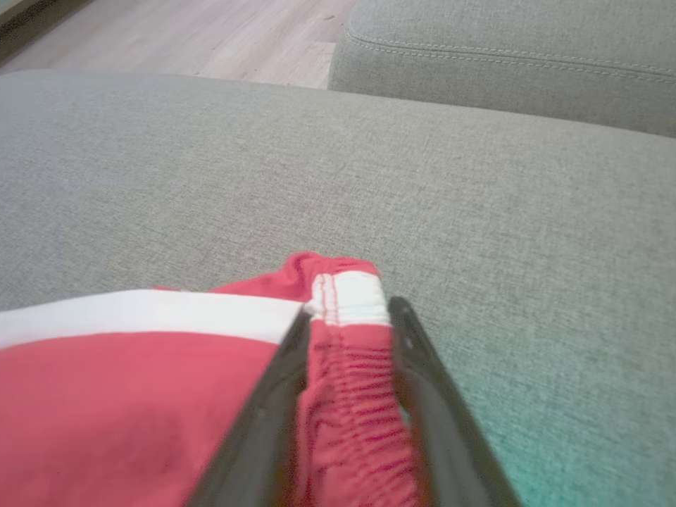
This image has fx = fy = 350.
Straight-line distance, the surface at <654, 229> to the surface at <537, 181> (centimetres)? Approx. 5.1 centimeters.
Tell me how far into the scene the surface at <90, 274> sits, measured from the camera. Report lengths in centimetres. Approx. 17.7 centimeters.
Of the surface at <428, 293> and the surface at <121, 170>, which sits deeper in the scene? The surface at <121, 170>.
